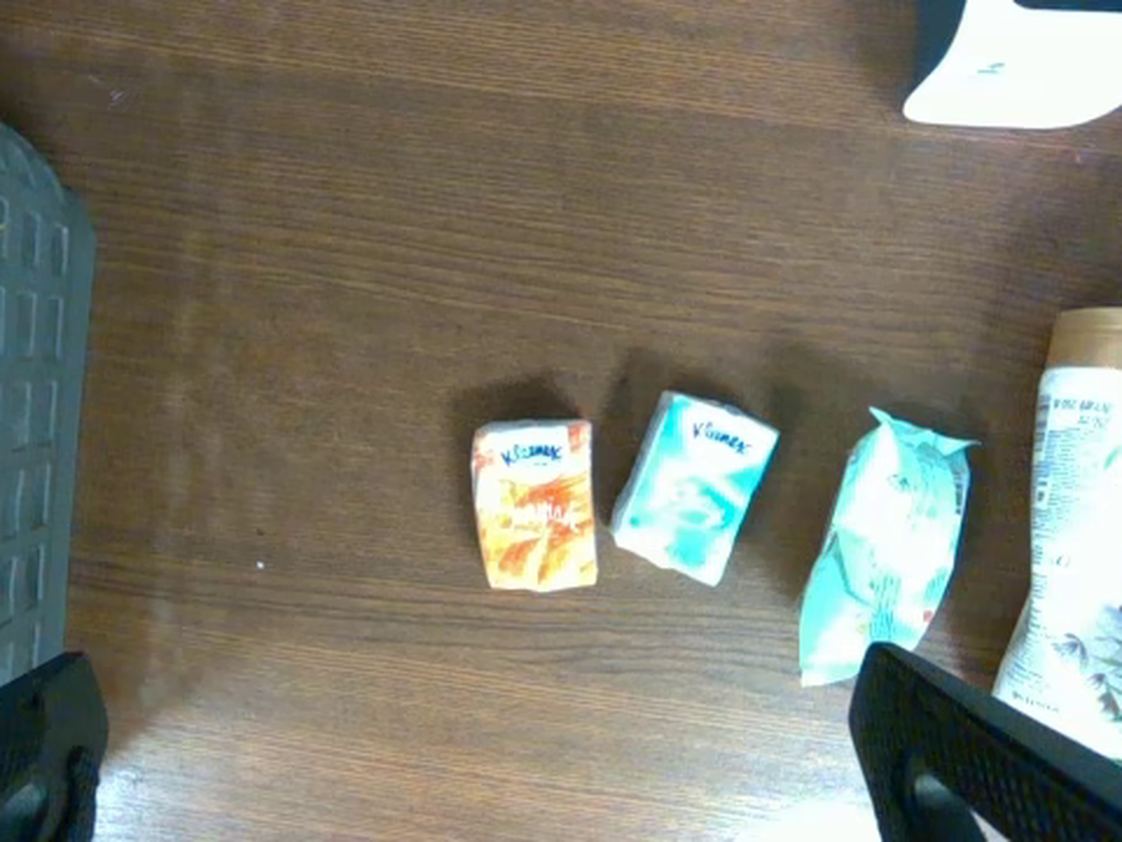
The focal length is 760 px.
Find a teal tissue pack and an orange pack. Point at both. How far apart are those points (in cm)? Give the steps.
Teal tissue pack: at (707, 445), depth: about 33.8 cm
Orange pack: at (531, 454), depth: about 34.5 cm
Gap across the image: about 7.8 cm
Depth gap = 34.5 - 33.8 = 0.7 cm
Total distance = sqrt(gap across the image^2 + depth gap^2) = sqrt(7.8^2 + 0.7^2) = 7.8 cm
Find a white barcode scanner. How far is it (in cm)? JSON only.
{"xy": [1029, 61], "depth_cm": 30.1}
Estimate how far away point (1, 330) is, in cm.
29.0
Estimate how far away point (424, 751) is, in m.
0.382
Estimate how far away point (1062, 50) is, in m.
0.295
